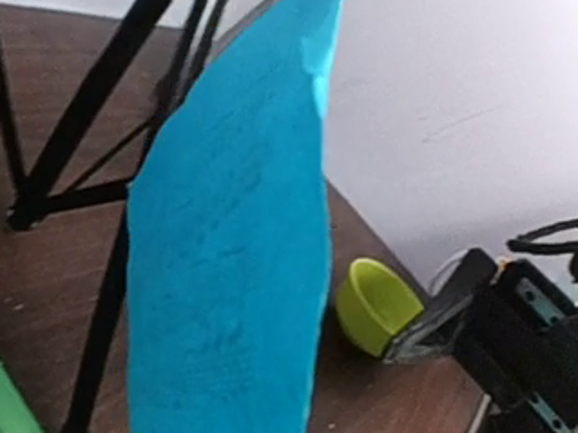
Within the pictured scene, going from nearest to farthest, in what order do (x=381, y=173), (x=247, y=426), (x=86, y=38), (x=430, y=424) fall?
1. (x=247, y=426)
2. (x=430, y=424)
3. (x=86, y=38)
4. (x=381, y=173)

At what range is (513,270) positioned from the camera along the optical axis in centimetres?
31.0

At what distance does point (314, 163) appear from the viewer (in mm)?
83

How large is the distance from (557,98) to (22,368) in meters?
0.74

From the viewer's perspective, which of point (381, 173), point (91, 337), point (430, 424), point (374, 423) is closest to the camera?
point (91, 337)

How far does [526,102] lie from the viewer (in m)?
0.81

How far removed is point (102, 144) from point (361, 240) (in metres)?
0.38

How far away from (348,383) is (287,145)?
1.631 ft

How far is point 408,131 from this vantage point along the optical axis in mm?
890

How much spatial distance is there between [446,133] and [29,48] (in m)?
0.57

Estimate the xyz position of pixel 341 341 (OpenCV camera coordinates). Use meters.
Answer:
(0.053, 0.124, 0.596)

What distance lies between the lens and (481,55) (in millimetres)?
828

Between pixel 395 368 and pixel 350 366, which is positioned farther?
pixel 395 368

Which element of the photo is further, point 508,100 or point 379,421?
point 508,100

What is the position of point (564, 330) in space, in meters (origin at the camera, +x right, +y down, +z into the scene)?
(0.138, 0.054, 0.281)

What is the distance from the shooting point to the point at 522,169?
819 millimetres

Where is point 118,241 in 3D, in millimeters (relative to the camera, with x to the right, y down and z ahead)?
(-84, 12, 292)

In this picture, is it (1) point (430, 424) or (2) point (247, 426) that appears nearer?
(2) point (247, 426)

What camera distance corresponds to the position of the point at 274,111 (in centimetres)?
9.3

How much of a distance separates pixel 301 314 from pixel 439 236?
835 millimetres

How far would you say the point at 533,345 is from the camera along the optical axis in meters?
0.29

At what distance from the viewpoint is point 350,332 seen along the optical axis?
0.59 m

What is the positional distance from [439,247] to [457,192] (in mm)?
85
